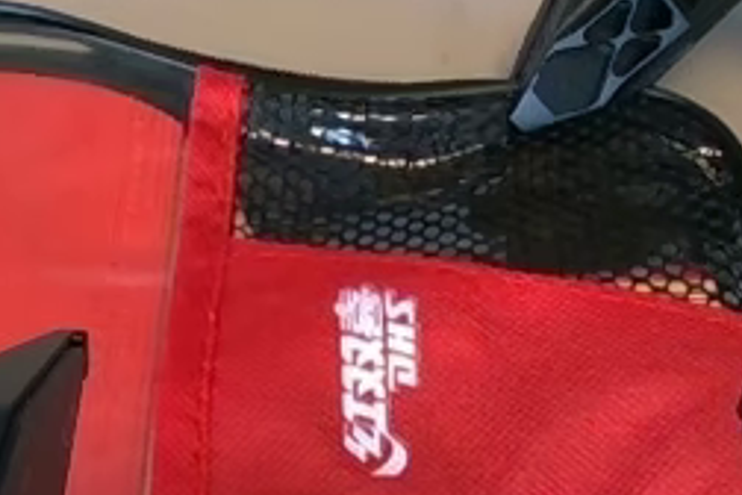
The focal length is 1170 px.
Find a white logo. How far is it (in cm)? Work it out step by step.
Pixel: (381, 325)
Opposite edges: (343, 383), (416, 379)
Size in pixels = sqrt((416 - 343)^2 + (383 - 379)^2) = 73 px
True size: about 1.4 cm
Depth = focal length * true size / size in pixels = 1170 * 1.4 / 73 = 22.4 cm
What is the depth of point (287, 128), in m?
0.26
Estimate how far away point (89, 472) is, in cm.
21.6
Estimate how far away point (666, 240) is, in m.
0.23
